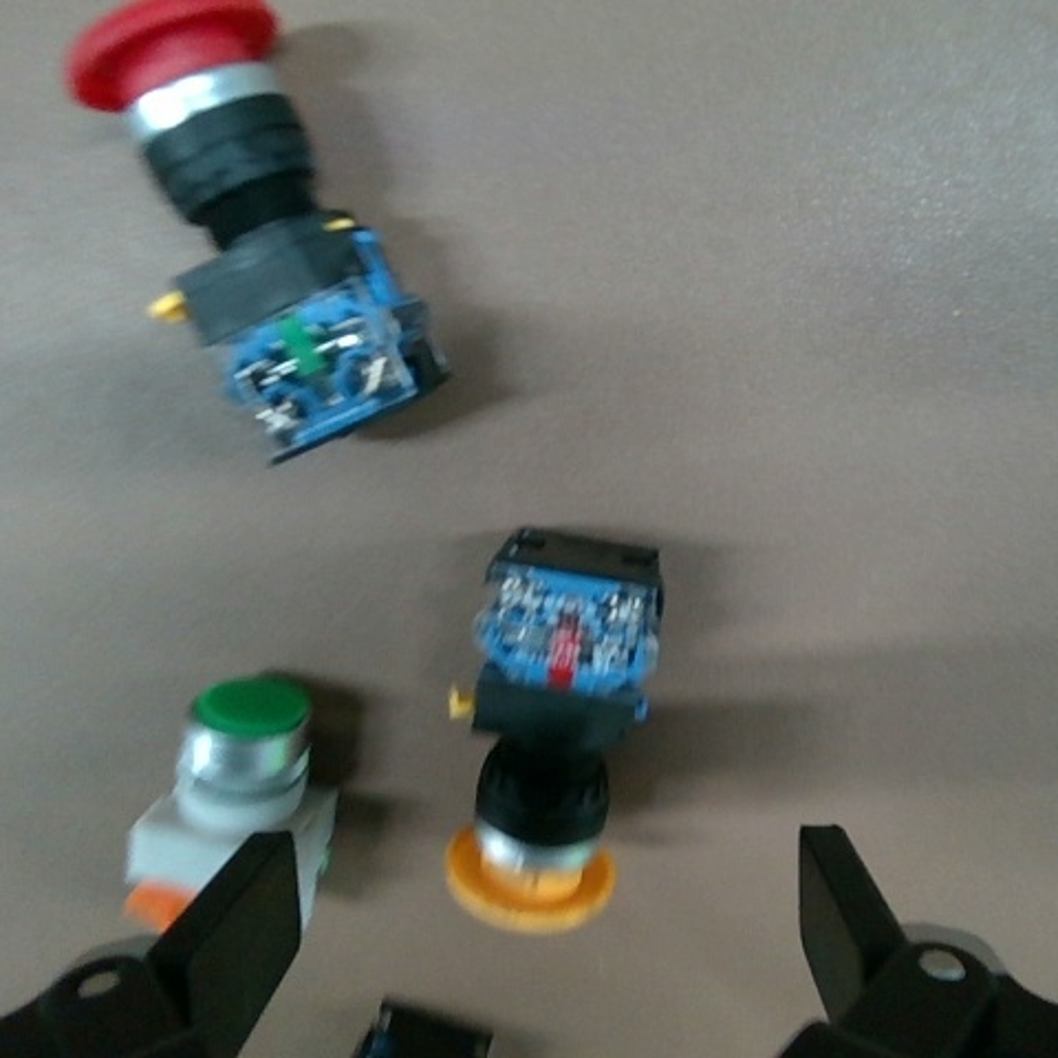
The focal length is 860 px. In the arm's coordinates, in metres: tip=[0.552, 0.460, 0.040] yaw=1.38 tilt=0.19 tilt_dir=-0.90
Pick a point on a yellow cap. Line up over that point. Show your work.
Yellow cap: pixel (523, 902)
Spot straight below the gripper: (560, 803)
Error right in the image ~ -0.008 m
Error up in the image ~ -0.023 m
Image right, in the arm's axes = (cos(yaw), sin(yaw)) = (cos(1.38), sin(1.38)) = (0.190, 0.982)
Image up, in the arm's axes = (-sin(yaw), cos(yaw)) = (-0.982, 0.190)
Move = error right * image right + error up * image up = -0.008 * (0.190, 0.982) + (-0.023) * (-0.982, 0.190) = (0.021, -0.012) m
Target = tip + move = (0.552, 0.460) + (0.021, -0.012) = (0.573, 0.448) m
Length of the move = sqrt(0.021**2 + (-0.012)**2) = 0.024 m
Lined up to begin with (within 0.02 m)? 0.024 >= 0.02, so no
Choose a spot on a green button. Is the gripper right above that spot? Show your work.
Green button: pixel (258, 706)
Spot straight below the gripper: (560, 803)
Error right in the image ~ -0.071 m
Error up in the image ~ 0.013 m
Image right, in the arm's axes = (cos(yaw), sin(yaw)) = (cos(1.38), sin(1.38)) = (0.190, 0.982)
Image up, in the arm's axes = (-sin(yaw), cos(yaw)) = (-0.982, 0.190)
Move = error right * image right + error up * image up = -0.071 * (0.190, 0.982) + 0.013 * (-0.982, 0.190) = (-0.026, -0.067) m
Target = tip + move = (0.552, 0.460) + (-0.026, -0.067) = (0.526, 0.393) m
Length of the move = sqrt((-0.026)**2 + (-0.067)**2) = 0.072 m
Lined up (within 0.02 m)? 0.072 >= 0.02, so no
